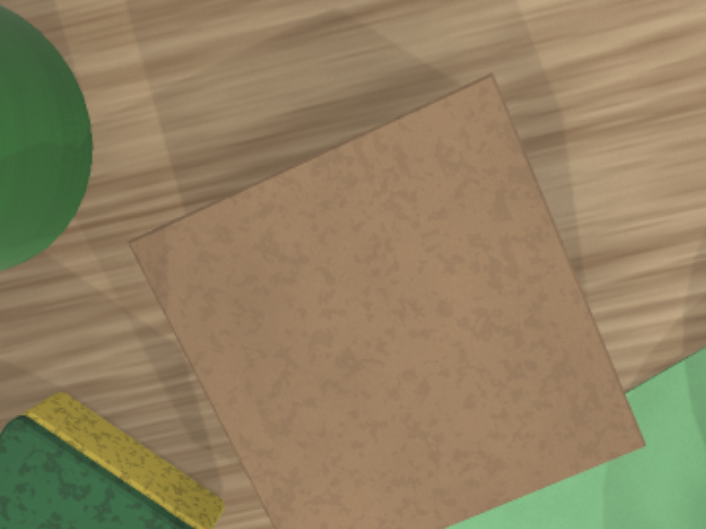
Tell me which of the spot at <597, 234> and the box at <393, 334> is more distant from the lens. spot at <597, 234>
Tell me which of the spot at <671, 206> and the spot at <299, 512> is more distant from the lens. spot at <671, 206>
Tell me which of the spot at <371, 498> and the spot at <252, 496> is more distant from the lens. spot at <252, 496>
Tell me which of the spot at <236, 267> and the spot at <175, 198> is more distant from the lens. spot at <175, 198>
Taking depth into account, what's the distance between the spot at <175, 198> and the box at <393, 334> (centimetres)? A rough figure will do. Just the number. 9
